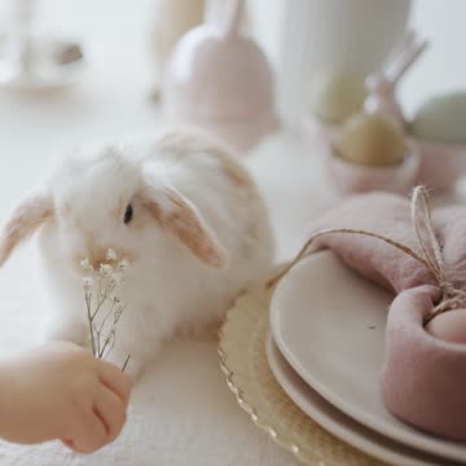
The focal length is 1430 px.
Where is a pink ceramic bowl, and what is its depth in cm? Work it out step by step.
Location: (372, 175)
Edge pixels: (325, 172), (416, 175)
Apparent span = √((416 - 325)² + (175 - 172)²) = 91 px
True span ≈ 5.8 cm
Depth = focal length · true span / apparent span = 1430 · 5.8 / 91 = 91.1 cm
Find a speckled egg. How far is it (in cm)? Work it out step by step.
Location: (372, 140)
Edge pixels: (339, 135), (404, 145)
Apparent span = √((404 - 339)² + (145 - 135)²) = 66 px
True span ≈ 4.2 cm
Depth = focal length · true span / apparent span = 1430 · 4.2 / 66 = 91.0 cm
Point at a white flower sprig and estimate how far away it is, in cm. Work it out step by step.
Location: (104, 302)
Edge pixels: (104, 357), (106, 251)
Apparent span = √((106 - 104)² + (357 - 251)²) = 106 px
True span ≈ 5.8 cm
Depth = focal length · true span / apparent span = 1430 · 5.8 / 106 = 78.2 cm
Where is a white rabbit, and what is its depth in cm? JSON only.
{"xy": [153, 231], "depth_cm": 78.2}
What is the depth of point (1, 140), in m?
1.068
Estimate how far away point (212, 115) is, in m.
0.964
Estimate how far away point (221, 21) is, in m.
0.964
